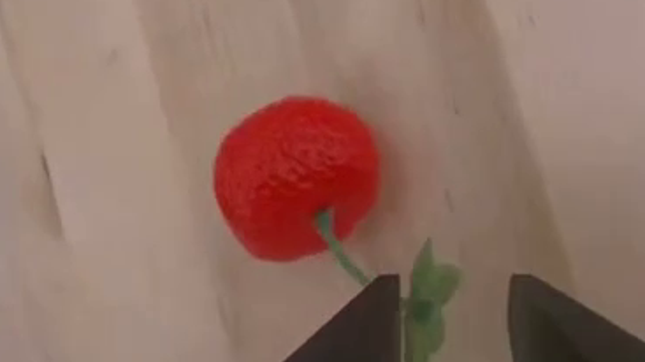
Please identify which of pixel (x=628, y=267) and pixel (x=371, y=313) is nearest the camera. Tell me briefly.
Pixel (x=371, y=313) is the nearer one.
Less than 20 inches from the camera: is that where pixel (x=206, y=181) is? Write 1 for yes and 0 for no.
1
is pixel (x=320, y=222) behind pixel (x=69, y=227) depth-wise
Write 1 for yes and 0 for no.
0
